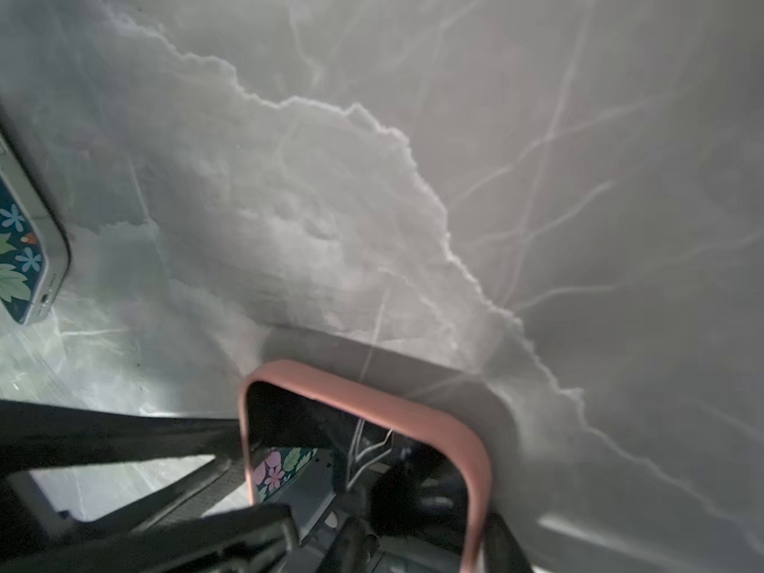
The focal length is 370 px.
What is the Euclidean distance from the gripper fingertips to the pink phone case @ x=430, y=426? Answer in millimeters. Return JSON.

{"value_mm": 28}

